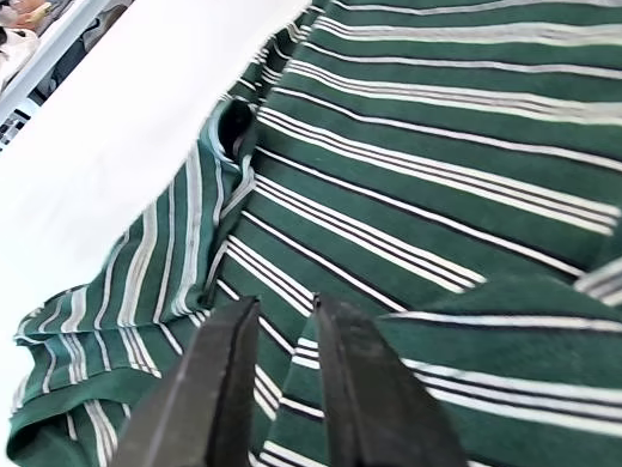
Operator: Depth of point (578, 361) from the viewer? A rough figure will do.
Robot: 97 mm
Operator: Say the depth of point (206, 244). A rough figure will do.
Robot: 225 mm
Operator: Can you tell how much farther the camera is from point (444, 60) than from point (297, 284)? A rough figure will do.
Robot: 34 mm
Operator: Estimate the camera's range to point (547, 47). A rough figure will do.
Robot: 188 mm
